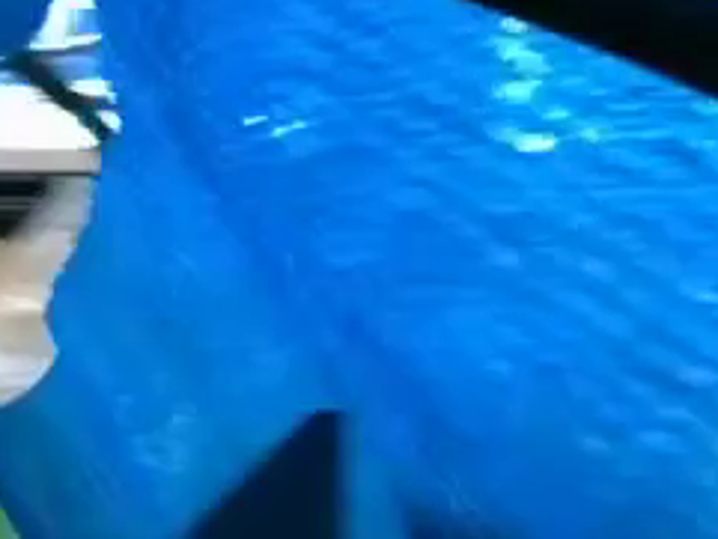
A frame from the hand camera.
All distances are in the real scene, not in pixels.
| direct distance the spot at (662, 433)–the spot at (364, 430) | 29 mm |
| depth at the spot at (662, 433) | 75 mm |
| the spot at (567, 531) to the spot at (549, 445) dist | 7 mm |
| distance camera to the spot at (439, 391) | 86 mm |
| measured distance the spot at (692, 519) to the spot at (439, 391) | 24 mm |
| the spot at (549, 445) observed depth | 80 mm |
